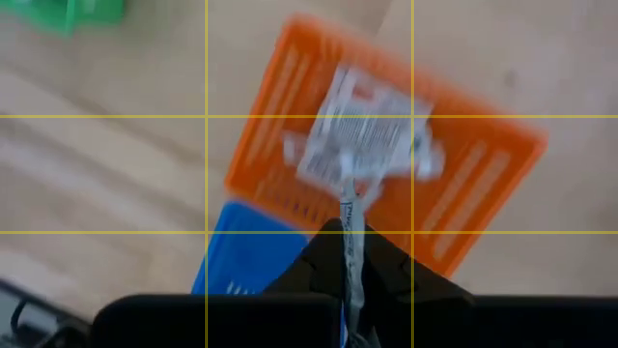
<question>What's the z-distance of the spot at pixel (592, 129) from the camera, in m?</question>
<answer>0.206 m</answer>
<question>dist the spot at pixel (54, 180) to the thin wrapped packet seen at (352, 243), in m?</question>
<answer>0.316 m</answer>
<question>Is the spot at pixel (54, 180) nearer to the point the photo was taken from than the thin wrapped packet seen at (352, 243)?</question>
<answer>No</answer>
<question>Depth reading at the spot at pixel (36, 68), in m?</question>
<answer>0.253 m</answer>
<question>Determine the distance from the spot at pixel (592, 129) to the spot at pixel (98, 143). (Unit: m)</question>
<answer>0.373 m</answer>
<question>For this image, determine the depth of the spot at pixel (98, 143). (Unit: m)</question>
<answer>0.265 m</answer>
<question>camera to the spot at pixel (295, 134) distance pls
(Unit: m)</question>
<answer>0.233 m</answer>
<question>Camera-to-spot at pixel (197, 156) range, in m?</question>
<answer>0.255 m</answer>
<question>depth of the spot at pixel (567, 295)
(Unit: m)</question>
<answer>0.242 m</answer>
